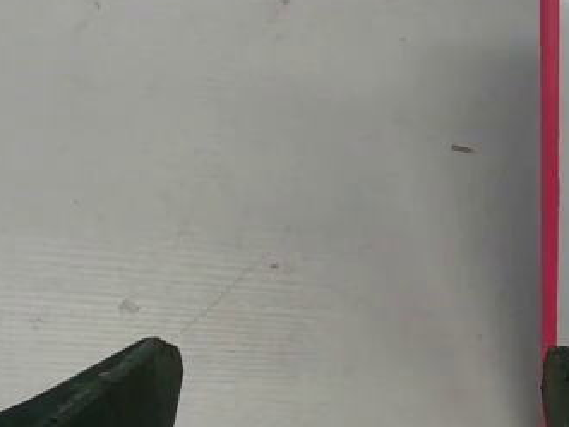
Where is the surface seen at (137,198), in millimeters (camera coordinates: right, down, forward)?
(-70, -7, 376)

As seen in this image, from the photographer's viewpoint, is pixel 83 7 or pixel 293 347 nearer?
pixel 293 347

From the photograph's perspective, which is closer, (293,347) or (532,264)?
(293,347)

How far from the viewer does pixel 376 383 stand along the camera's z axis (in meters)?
0.366

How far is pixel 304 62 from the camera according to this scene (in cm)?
40.7

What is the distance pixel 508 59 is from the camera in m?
0.426

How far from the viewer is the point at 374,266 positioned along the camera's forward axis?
382 mm

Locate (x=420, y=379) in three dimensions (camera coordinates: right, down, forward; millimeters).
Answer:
(70, 85, 369)

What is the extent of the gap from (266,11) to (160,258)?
146 millimetres

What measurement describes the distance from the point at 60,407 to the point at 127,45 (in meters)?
0.312

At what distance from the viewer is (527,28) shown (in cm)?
43.3

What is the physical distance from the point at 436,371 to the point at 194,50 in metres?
0.207

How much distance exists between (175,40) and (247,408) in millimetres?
191

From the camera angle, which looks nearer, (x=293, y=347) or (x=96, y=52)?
(x=293, y=347)

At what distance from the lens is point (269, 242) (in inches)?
14.89

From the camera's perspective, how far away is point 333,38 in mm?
413

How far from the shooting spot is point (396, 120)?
40.6 centimetres

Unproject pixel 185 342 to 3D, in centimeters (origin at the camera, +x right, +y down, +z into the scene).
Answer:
(-4.6, 6.2, 36.0)

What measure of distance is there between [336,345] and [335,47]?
16.2 cm

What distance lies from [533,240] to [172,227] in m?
0.194

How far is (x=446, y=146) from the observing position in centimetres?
40.6
